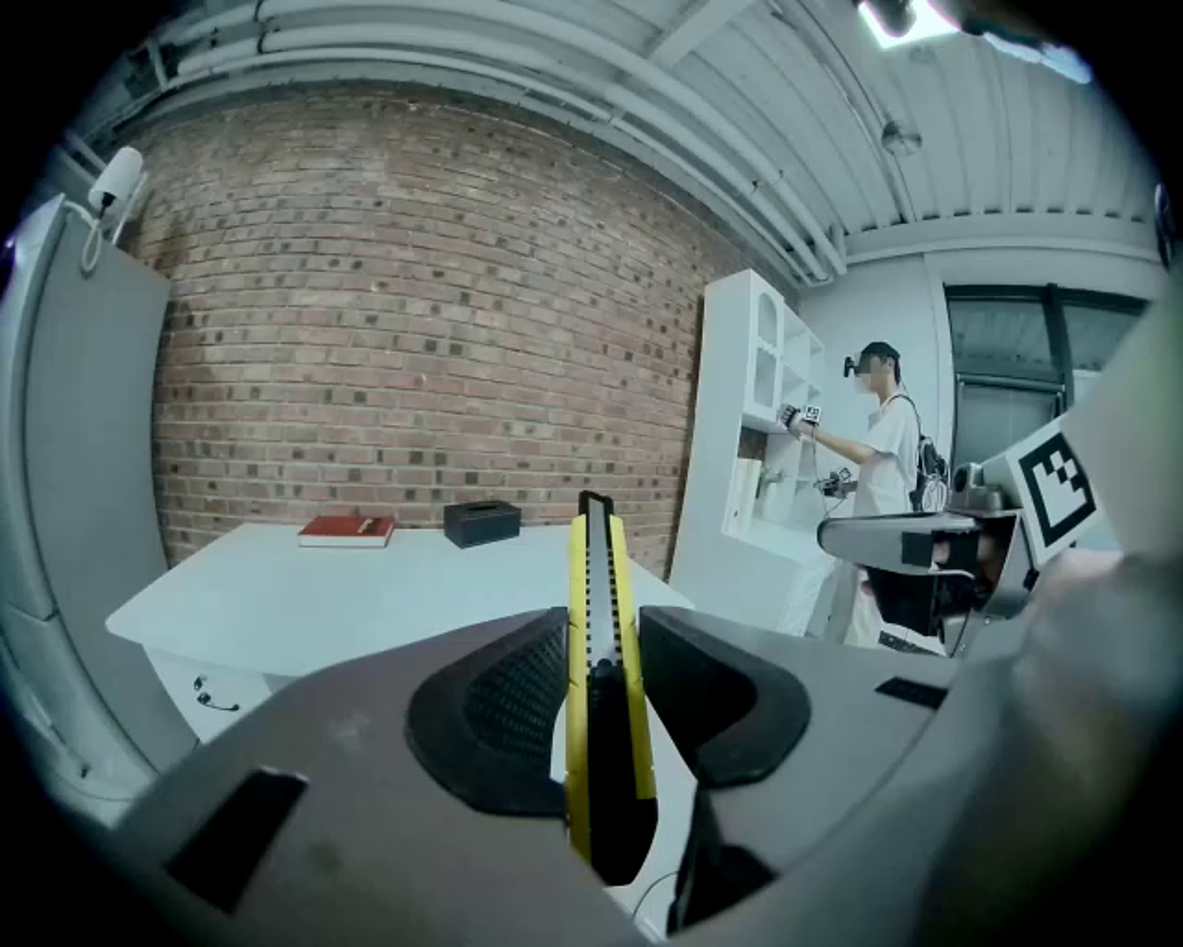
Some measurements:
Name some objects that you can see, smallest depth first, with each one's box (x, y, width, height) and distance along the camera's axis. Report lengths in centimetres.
black box: [444, 501, 77, 46], 73.7 cm
white shelf cabinet: [671, 270, 163, 364], 102.2 cm

